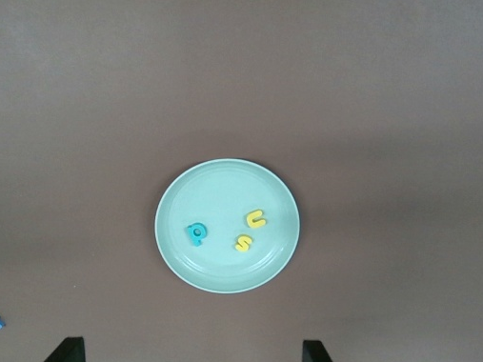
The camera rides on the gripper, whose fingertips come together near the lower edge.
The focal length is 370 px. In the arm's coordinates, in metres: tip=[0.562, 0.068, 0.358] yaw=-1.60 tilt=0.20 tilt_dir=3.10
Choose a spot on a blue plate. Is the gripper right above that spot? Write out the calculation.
Blue plate: at (215, 193)
Spot straight below the gripper: (211, 178)
Error right in the image: about 0.006 m
Error up in the image: about -0.023 m
Image right, in the arm's axes = (cos(yaw), sin(yaw)) = (cos(-1.60), sin(-1.60)) = (-0.029, -1.000)
Image up, in the arm's axes = (-sin(yaw), cos(yaw)) = (1.000, -0.029)
Move = error right * image right + error up * image up = 0.006 * (-0.029, -1.000) + (-0.023) * (1.000, -0.029) = (-0.023, -0.005) m
Target = tip + move = (0.562, 0.068) + (-0.023, -0.005) = (0.539, 0.063) m
Distance to move = sqrt((-0.023)^2 + (-0.005)^2) = 0.024 m
Lined up (within 0.02 m)? 0.024 >= 0.02, so no
